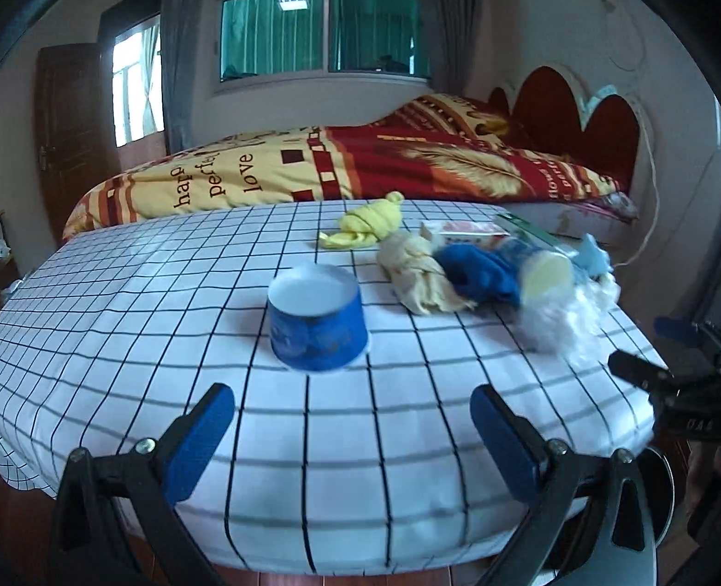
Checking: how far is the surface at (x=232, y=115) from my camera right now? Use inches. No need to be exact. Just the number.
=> 62
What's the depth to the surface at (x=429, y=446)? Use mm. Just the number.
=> 152
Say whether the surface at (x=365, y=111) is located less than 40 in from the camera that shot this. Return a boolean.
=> false
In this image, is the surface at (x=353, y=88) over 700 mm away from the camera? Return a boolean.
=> true
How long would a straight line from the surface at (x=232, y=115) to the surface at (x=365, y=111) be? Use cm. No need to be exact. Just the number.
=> 95
